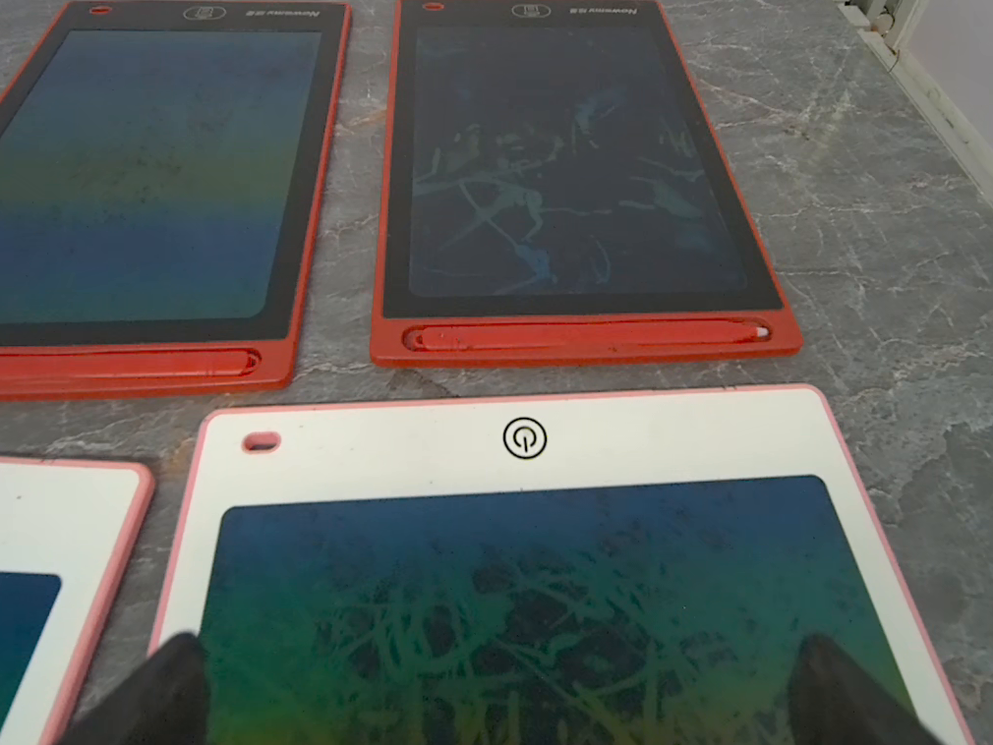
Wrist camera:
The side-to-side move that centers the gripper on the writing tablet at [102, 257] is 5.5 in to the left.
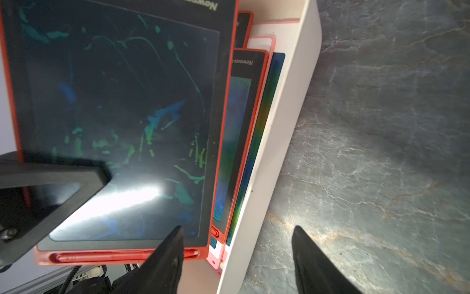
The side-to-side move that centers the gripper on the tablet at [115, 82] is 3.1 in to the left.
